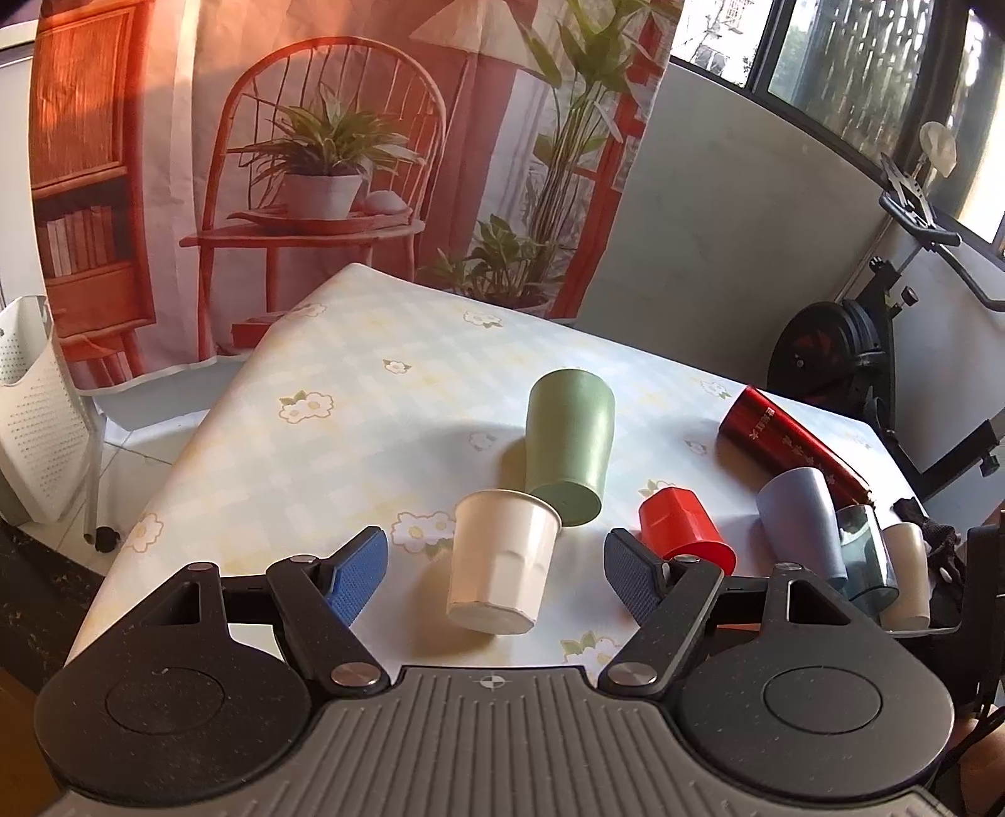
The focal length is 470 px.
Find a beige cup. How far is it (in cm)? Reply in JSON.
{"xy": [504, 534], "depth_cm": 23.8}
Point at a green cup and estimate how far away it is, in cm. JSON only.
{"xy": [570, 410], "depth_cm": 32.8}
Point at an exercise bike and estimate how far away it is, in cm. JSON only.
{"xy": [832, 359], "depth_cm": 108.9}
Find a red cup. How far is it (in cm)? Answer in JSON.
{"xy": [678, 526], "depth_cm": 28.0}
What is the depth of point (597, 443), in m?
0.322
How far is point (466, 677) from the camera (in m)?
0.060
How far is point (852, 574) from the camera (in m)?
0.292
